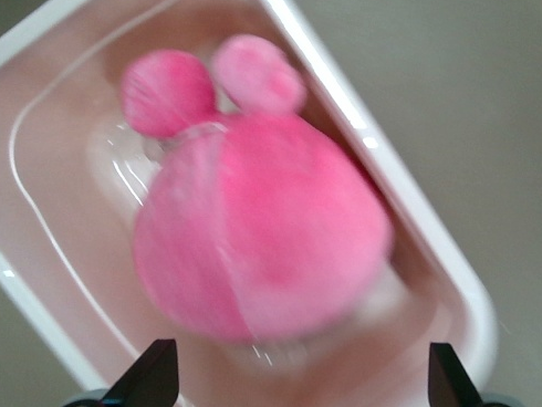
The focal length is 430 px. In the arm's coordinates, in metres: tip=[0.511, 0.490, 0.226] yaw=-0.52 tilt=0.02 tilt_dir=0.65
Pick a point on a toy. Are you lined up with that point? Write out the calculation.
Toy: at (256, 239)
Where the gripper would land: (314, 287)
Error right in the picture ~ -0.031 m
Error up in the picture ~ 0.030 m
Picture right, in the arm's axes = (cos(yaw), sin(yaw)) = (cos(-0.52), sin(-0.52)) = (0.868, -0.497)
Picture up, in the arm's axes = (-sin(yaw), cos(yaw)) = (0.497, 0.868)
Move = error right * picture right + error up * picture up = -0.031 * (0.868, -0.497) + 0.030 * (0.497, 0.868) = (-0.012, 0.041) m
New position = tip + move = (0.511, 0.490) + (-0.012, 0.041) = (0.499, 0.531) m
Length of the move = sqrt((-0.012)**2 + 0.041**2) = 0.043 m
Lined up (within 0.02 m)? 0.043 >= 0.02, so no
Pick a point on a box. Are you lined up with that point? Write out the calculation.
Box: at (344, 118)
Where the gripper would land: (314, 287)
Error right in the picture ~ 0.019 m
Error up in the picture ~ 0.097 m
Picture right, in the arm's axes = (cos(yaw), sin(yaw)) = (cos(-0.52), sin(-0.52)) = (0.868, -0.497)
Picture up, in the arm's axes = (-sin(yaw), cos(yaw)) = (0.497, 0.868)
Move = error right * picture right + error up * picture up = 0.019 * (0.868, -0.497) + 0.097 * (0.497, 0.868) = (0.065, 0.075) m
New position = tip + move = (0.511, 0.490) + (0.065, 0.075) = (0.576, 0.565) m
Length of the move = sqrt(0.065**2 + 0.075**2) = 0.099 m
Lined up (within 0.02 m)? 0.099 >= 0.02, so no
